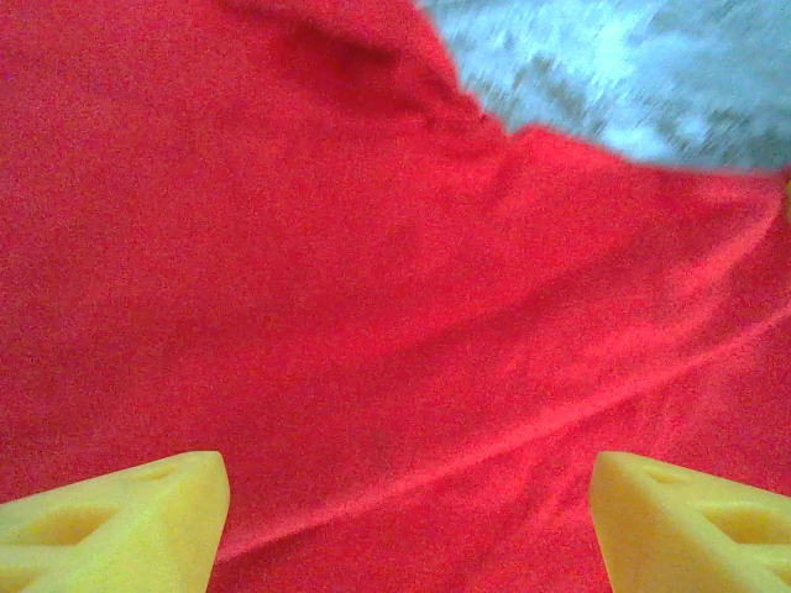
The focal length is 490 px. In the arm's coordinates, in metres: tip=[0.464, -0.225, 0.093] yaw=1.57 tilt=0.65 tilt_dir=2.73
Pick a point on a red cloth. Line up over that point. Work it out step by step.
Red cloth: at (284, 260)
Going straight down, the gripper lands at: (352, 437)
Offset right in the picture: about -0.021 m
Offset up in the picture: about 0.054 m
Picture right, in the arm's axes = (cos(yaw), sin(yaw)) = (cos(1.57), sin(1.57)) = (0.001, 1.000)
Picture up, in the arm's axes = (-sin(yaw), cos(yaw)) = (-1.000, 0.001)
Move = offset right * picture right + offset up * picture up = -0.021 * (0.001, 1.000) + 0.054 * (-1.000, 0.001) = (-0.054, -0.021) m
New position = tip + move = (0.464, -0.225) + (-0.054, -0.021) = (0.410, -0.246) m
Distance to move = sqrt((-0.054)^2 + (-0.021)^2) = 0.058 m
Already lined up (within 0.02 m)? 0.058 >= 0.02, so no
